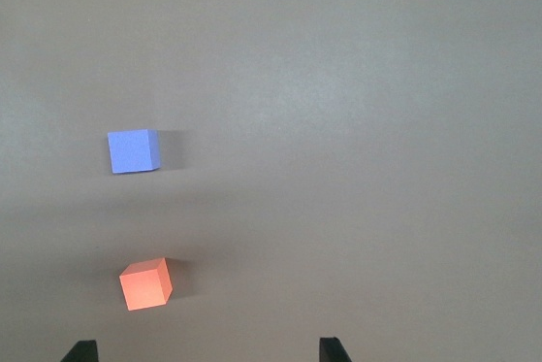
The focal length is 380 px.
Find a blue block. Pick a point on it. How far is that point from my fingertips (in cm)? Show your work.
Where the fingertips would meet: pixel (209, 345), depth ≈ 16.4 cm
Blue block: pixel (133, 148), depth ≈ 54.1 cm
Ahead = object depth − fingertip depth = 54.1 − 16.4 = 37.7 cm
Right of the fingertips ≈ -13.5 cm
Down from the fingertips ≈ -14.5 cm
Distance = √(ahead² + right² + down²) = √(37.7² + (-13.5)² + (-14.5)²) = 42.6 cm
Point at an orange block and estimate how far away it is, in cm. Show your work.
Pixel: (146, 283)
Opposite edges: (140, 262), (151, 306)
Apparent size = √((151 − 140)² + (306 − 262)²) = 45 px
Physical size ≈ 7.5 cm
Distance = focal length × physical size ÷ apparent size = 380 × 7.5 ÷ 45 = 63.3 cm
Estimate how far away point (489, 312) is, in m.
0.646
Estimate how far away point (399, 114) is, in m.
0.583
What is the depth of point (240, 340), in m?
0.670
